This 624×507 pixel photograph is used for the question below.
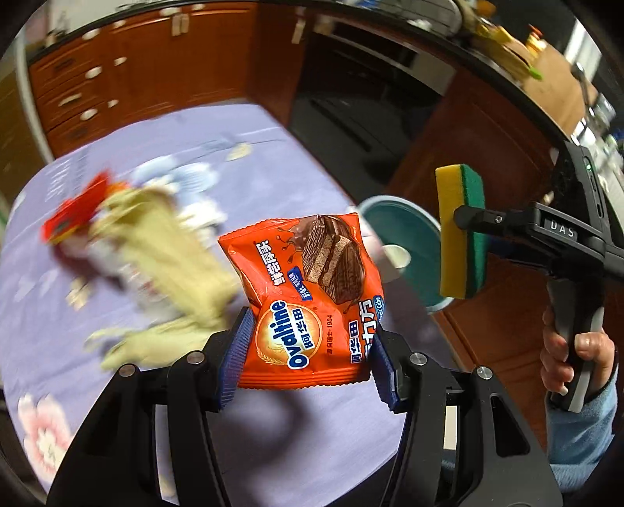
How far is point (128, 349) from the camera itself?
15.9 cm

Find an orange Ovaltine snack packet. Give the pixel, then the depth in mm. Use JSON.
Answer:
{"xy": [308, 273], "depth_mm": 117}

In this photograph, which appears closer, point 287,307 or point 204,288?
point 287,307

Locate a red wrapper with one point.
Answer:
(74, 218)

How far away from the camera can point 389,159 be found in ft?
2.150

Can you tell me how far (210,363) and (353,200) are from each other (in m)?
0.865

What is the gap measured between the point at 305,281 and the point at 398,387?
67mm

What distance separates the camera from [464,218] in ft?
0.510

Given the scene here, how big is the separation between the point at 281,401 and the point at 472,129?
62.3cm

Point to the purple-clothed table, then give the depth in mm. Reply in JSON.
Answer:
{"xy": [273, 421], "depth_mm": 167}

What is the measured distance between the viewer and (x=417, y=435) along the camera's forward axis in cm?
4.2

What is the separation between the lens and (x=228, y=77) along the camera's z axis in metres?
1.046

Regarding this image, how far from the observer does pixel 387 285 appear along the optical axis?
26.2 cm

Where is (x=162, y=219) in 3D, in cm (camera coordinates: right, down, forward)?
(-12.1, -2.9, 17.7)

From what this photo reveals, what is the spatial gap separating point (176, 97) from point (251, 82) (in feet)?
1.431

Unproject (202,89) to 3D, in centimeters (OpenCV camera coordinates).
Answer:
(-57.8, -92.3, 102.9)

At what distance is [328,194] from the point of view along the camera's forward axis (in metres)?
0.317

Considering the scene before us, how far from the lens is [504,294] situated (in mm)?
474

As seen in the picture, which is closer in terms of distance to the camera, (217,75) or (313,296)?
(313,296)

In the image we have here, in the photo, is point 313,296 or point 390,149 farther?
point 390,149

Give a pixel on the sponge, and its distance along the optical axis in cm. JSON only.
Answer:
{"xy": [452, 203], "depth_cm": 16.7}
